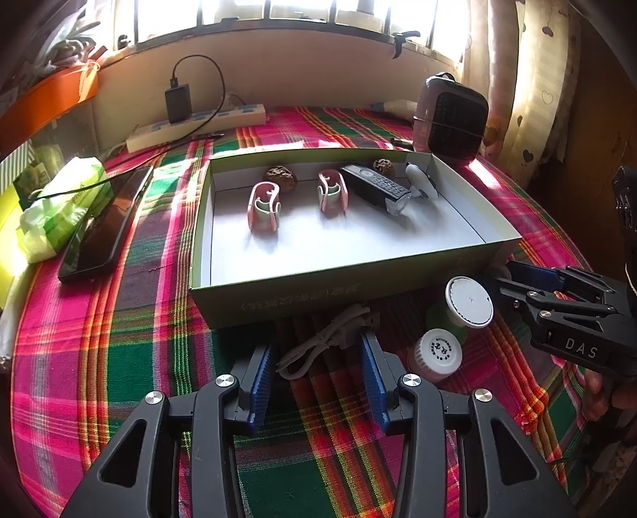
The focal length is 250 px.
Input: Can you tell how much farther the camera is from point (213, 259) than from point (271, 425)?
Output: Just about 0.056 metres.
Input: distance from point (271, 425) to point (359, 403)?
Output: Somewhere around 0.045 metres.
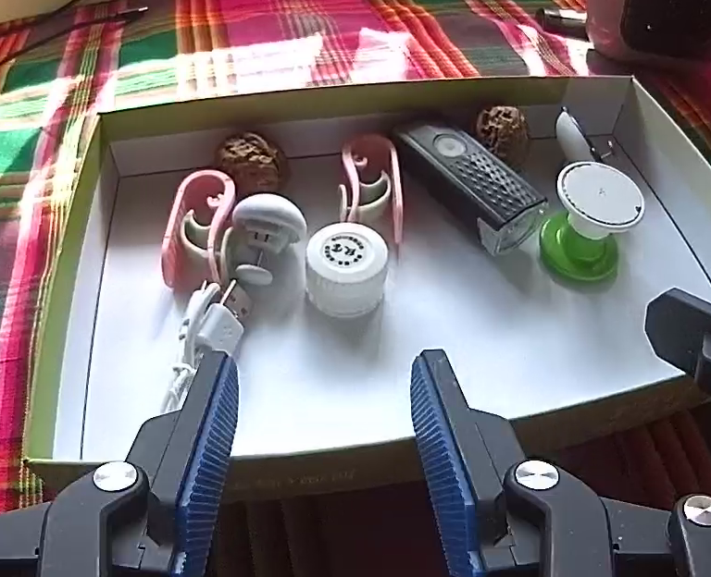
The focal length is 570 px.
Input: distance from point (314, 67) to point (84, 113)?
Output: Somewhere around 0.125 metres.
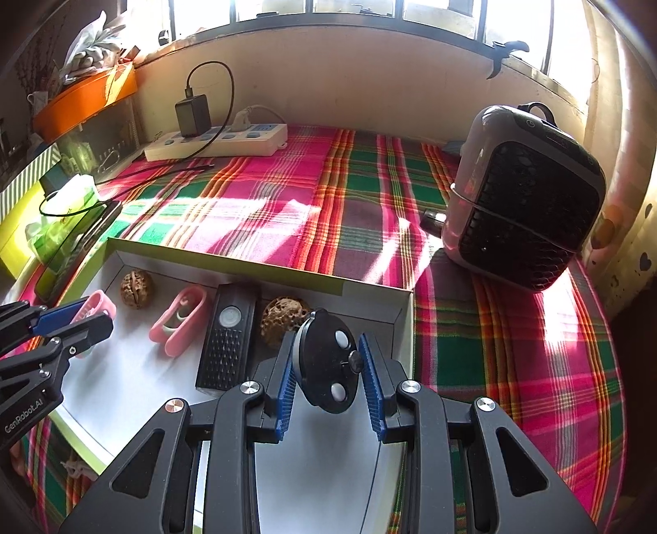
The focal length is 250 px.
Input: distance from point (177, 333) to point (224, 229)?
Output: Somewhere around 0.112 metres.
